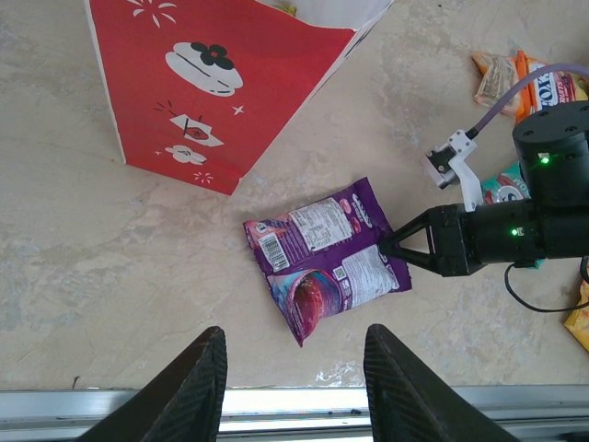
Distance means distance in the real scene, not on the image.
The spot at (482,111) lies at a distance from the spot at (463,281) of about 0.253 meters.
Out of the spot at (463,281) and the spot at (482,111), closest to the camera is the spot at (463,281).
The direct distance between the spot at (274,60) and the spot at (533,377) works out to 0.515 meters.
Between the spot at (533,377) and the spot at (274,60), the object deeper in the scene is the spot at (533,377).
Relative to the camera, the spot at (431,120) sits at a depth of 0.487 meters.
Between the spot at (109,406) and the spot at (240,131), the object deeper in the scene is the spot at (109,406).
